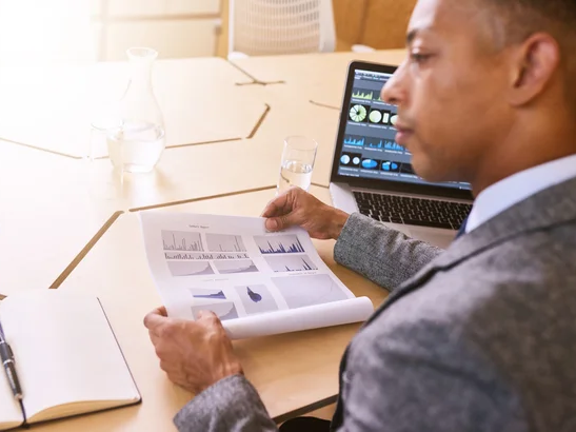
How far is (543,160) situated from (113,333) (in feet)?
2.11

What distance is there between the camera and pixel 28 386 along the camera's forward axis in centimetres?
83

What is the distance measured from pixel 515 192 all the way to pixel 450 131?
119mm

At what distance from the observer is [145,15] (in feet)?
11.6

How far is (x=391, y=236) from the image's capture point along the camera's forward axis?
1209 mm

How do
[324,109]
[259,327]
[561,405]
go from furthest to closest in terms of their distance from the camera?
1. [324,109]
2. [259,327]
3. [561,405]

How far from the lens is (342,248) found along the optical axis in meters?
1.23

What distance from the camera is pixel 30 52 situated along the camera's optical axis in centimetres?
230

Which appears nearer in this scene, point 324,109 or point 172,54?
point 324,109

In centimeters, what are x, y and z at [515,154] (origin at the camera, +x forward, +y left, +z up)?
(76, -27, 7)

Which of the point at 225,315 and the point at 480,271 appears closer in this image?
the point at 480,271

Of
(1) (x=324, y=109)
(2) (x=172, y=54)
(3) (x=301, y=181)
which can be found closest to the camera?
(3) (x=301, y=181)

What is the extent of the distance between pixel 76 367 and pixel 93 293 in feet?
0.65

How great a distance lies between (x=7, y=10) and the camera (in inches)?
87.2

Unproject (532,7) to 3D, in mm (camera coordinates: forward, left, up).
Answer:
(715, -271, 230)

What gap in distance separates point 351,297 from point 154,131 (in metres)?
0.61

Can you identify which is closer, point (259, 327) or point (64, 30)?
point (259, 327)

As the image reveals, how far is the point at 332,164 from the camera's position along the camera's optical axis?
1.49m

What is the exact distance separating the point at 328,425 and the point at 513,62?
1.85 feet

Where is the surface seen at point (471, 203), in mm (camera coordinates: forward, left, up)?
(1511, -429, 28)

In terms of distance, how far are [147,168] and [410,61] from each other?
2.59 ft

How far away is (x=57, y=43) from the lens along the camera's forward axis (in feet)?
7.71

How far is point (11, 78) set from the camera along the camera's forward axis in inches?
71.9
